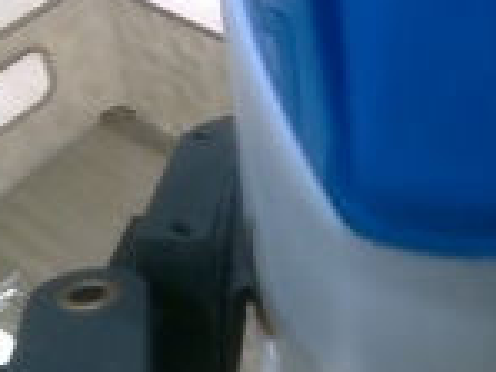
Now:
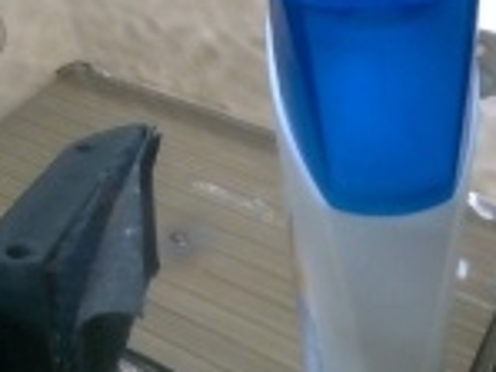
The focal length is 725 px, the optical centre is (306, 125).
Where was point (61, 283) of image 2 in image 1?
on the gripper
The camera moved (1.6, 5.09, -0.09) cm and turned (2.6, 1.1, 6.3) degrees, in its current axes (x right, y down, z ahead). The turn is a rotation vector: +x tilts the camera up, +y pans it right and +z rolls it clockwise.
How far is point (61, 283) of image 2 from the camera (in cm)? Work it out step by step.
In image 1: it moves with the camera, so can't triangulate
Estimated depth ≈ 6.8 cm
